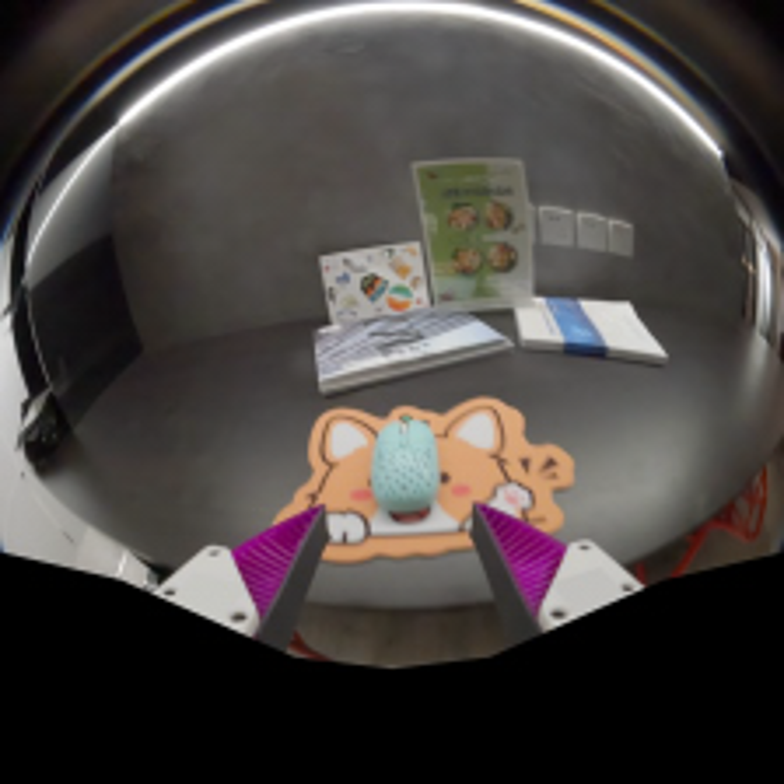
the pale teal mouse physical width ... 5.3 cm
the pale teal mouse vs the booklet seen at (474, 215) closest ... the pale teal mouse
